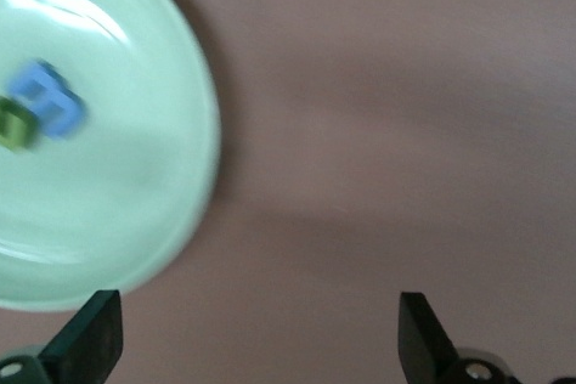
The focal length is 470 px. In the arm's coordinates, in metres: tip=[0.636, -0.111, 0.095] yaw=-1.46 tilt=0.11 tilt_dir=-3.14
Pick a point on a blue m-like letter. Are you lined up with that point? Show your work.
Blue m-like letter: at (49, 97)
Where the gripper would land: (272, 219)
Error right in the picture ≈ -0.113 m
Error up in the picture ≈ 0.070 m
Picture right, in the arm's axes = (cos(yaw), sin(yaw)) = (cos(-1.46), sin(-1.46)) = (0.111, -0.994)
Picture up, in the arm's axes = (-sin(yaw), cos(yaw)) = (0.994, 0.111)
Move = error right · picture right + error up · picture up = -0.113 · (0.111, -0.994) + 0.070 · (0.994, 0.111) = (0.057, 0.120) m
New position = tip + move = (0.636, -0.111) + (0.057, 0.120) = (0.693, 0.009) m
Distance to move = √(0.057² + 0.120²) = 0.133 m
Lined up (within 0.02 m)? 0.133 ≥ 0.02, so no
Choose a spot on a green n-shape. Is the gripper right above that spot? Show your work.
Green n-shape: at (6, 123)
Where the gripper would land: (272, 219)
Error right in the picture ≈ -0.137 m
Error up in the picture ≈ 0.056 m
Picture right, in the arm's axes = (cos(yaw), sin(yaw)) = (cos(-1.46), sin(-1.46)) = (0.111, -0.994)
Picture up, in the arm's axes = (-sin(yaw), cos(yaw)) = (0.994, 0.111)
Move = error right · picture right + error up · picture up = -0.137 · (0.111, -0.994) + 0.056 · (0.994, 0.111) = (0.040, 0.142) m
New position = tip + move = (0.636, -0.111) + (0.040, 0.142) = (0.676, 0.031) m
Distance to move = √(0.040² + 0.142²) = 0.148 m
Lined up (within 0.02 m)? 0.148 ≥ 0.02, so no
